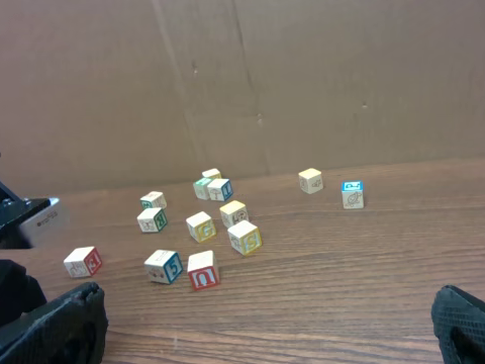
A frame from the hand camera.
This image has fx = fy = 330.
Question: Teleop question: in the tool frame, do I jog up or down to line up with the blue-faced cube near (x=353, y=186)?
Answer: Shift down.

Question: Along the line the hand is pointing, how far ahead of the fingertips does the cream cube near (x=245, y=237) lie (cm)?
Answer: 28.3 centimetres or so.

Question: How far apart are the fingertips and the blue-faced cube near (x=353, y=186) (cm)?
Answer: Looks like 40.5 centimetres.

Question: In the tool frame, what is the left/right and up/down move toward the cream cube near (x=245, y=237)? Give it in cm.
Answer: It's 4.3 centimetres left and 17.0 centimetres down in the gripper's frame.

